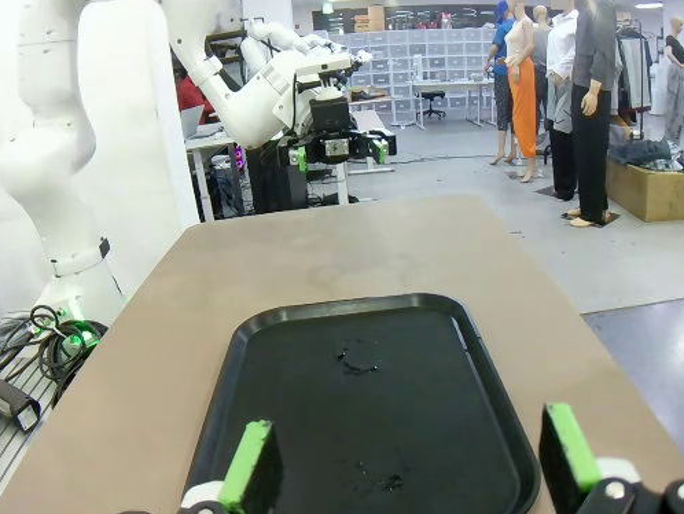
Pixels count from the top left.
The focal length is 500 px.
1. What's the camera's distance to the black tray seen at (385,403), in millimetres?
Estimated at 415 mm.
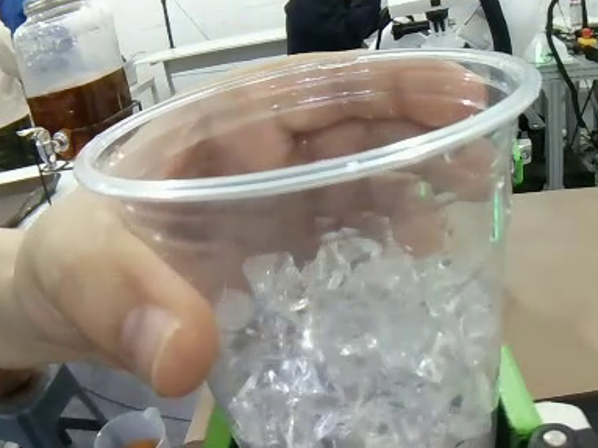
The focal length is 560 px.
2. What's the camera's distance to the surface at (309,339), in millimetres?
Estimated at 99 mm.
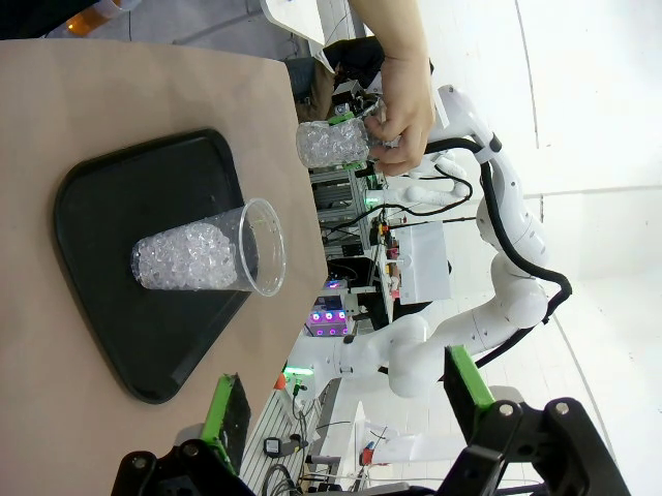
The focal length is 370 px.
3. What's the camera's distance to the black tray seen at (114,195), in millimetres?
Estimated at 330 mm.
